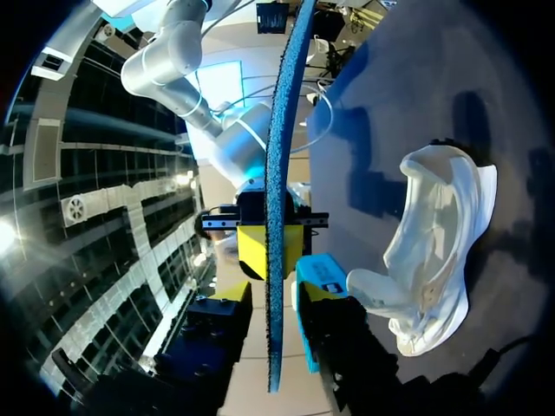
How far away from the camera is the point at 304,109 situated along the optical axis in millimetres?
1898

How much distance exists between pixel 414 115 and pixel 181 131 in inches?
291.44

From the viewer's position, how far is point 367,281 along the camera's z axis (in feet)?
0.530

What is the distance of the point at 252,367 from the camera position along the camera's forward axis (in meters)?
1.457

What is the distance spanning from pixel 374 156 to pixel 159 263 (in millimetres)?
6167

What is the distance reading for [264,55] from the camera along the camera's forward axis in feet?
5.438

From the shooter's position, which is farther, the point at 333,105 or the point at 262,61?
the point at 262,61

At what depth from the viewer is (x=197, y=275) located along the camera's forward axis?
21.672 ft

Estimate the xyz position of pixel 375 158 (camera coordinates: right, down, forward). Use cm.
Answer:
(21.8, -11.9, 34.9)

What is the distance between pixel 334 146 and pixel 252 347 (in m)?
2.197

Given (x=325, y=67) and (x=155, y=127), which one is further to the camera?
(x=155, y=127)

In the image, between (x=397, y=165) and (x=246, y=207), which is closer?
(x=246, y=207)

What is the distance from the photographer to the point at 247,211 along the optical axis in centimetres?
18.8

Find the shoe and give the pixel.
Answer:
(434, 243)

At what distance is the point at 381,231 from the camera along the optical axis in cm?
34.6

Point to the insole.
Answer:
[279, 172]

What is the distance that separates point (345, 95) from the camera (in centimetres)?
42.3

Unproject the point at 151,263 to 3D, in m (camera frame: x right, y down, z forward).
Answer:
(-3.748, 1.550, 4.439)

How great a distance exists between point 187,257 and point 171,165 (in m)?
3.544
